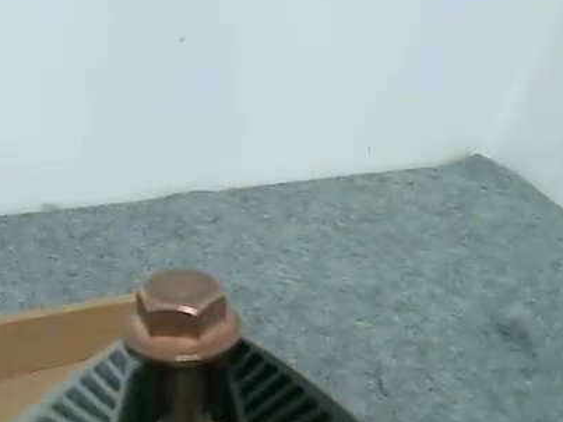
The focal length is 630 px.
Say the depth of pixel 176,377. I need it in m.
0.114
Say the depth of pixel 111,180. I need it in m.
0.545
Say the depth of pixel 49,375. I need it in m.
0.352
